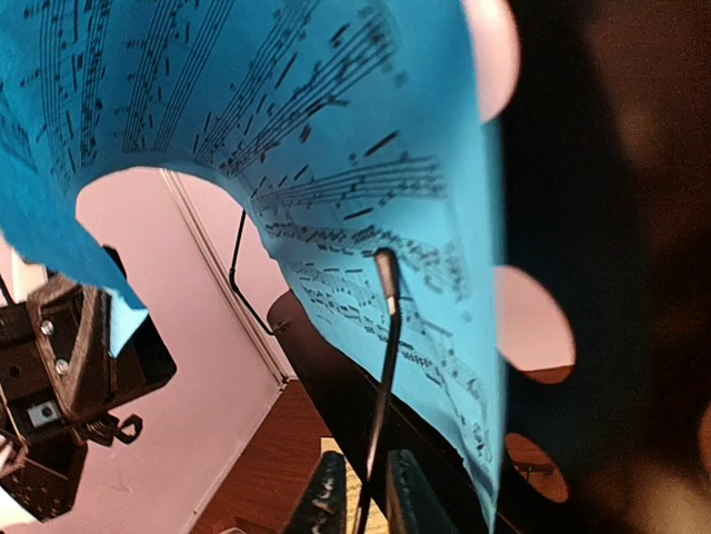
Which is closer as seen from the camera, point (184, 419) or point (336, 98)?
point (336, 98)

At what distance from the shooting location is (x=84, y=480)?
492mm

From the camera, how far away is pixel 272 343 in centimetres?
97.3

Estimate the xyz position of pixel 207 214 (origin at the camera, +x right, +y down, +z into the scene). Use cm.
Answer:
(-35.9, -11.7, 82.7)

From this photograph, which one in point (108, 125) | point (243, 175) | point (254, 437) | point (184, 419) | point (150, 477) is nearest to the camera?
point (108, 125)

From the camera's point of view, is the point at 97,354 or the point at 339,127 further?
the point at 97,354

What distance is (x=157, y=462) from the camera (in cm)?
63.8

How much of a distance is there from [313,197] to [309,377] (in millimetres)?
150

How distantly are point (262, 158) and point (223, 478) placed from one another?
82.4cm

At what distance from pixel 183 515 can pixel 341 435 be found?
762 mm

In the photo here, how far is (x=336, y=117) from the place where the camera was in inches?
3.27

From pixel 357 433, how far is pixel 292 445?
666 mm

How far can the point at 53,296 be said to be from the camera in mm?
135

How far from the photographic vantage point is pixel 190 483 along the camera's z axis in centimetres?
69.0

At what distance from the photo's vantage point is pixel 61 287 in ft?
0.448

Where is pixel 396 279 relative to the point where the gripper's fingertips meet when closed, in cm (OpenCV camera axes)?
(0.8, -5.1, 0.6)

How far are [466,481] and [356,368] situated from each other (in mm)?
101

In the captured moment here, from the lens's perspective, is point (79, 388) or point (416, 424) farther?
point (416, 424)

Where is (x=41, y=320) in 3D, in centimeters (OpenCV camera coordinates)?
(-15.0, 2.7, 13.1)

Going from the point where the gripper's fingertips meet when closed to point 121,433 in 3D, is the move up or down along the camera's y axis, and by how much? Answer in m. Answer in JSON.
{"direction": "down", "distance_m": 0.072}

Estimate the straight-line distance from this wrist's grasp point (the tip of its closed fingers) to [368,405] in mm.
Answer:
103

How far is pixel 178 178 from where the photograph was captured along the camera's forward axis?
2.616 ft

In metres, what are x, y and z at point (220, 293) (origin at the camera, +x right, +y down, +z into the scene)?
(-0.352, 0.073, 0.901)

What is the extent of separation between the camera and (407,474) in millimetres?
76

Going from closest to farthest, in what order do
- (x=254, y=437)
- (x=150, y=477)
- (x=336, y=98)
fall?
(x=336, y=98), (x=150, y=477), (x=254, y=437)

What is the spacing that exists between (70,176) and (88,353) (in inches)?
2.82

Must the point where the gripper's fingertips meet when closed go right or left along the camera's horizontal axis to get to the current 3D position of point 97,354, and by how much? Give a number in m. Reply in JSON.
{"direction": "left", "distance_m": 0.110}
